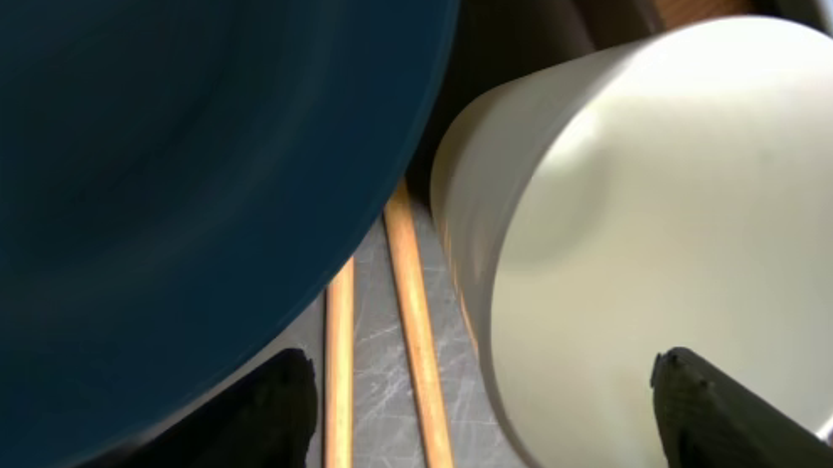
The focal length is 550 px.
Measured from the fingertips, the white cup is 6.7 centimeters away.
Measured against the claw, the blue plate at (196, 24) lies left.
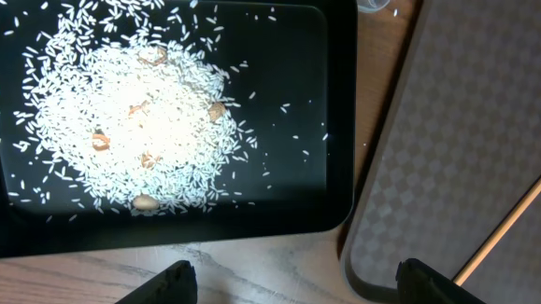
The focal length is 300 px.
Measured from the fingertips, the black tray at (297, 49) is 19.8 centimeters away.
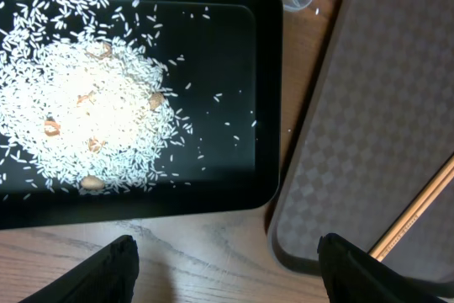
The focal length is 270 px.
Measured from the fingertips, the black tray at (229, 45) is 19.8 centimeters away.
